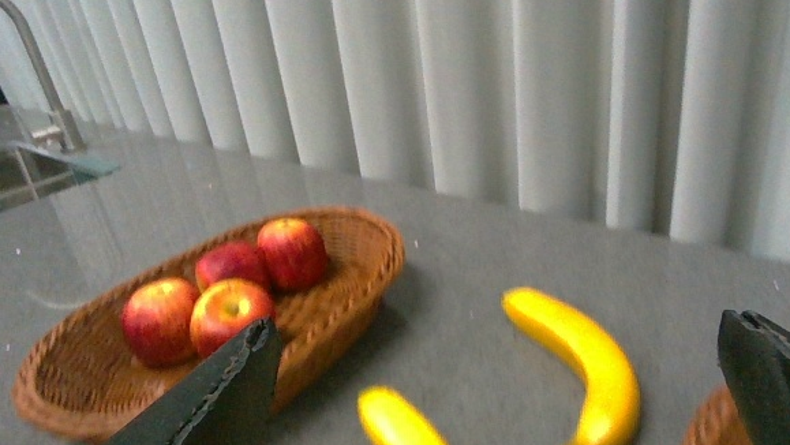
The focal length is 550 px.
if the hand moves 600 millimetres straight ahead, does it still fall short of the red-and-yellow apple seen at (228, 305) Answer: no
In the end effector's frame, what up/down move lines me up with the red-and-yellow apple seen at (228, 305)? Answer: down 213 millimetres
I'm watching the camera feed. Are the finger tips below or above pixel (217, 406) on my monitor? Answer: above
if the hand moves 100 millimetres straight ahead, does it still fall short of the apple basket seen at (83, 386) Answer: yes
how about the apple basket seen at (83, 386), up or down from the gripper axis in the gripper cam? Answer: down
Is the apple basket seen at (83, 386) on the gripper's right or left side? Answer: left
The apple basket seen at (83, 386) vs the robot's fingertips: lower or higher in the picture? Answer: lower
